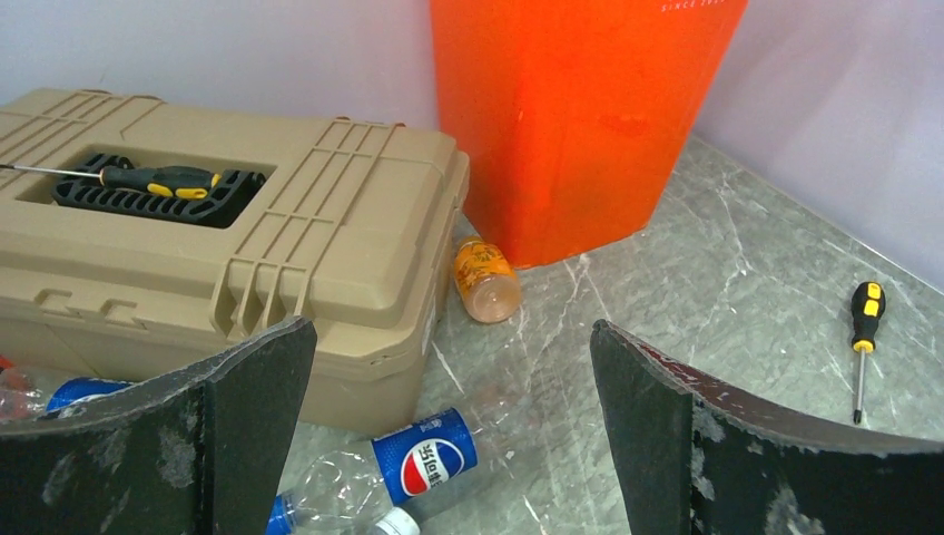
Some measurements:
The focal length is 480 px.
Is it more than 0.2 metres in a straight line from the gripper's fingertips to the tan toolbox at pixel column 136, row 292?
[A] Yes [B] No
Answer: A
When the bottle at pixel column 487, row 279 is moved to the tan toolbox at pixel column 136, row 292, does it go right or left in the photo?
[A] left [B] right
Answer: A
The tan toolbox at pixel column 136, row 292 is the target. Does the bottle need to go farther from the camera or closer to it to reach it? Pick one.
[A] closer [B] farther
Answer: A
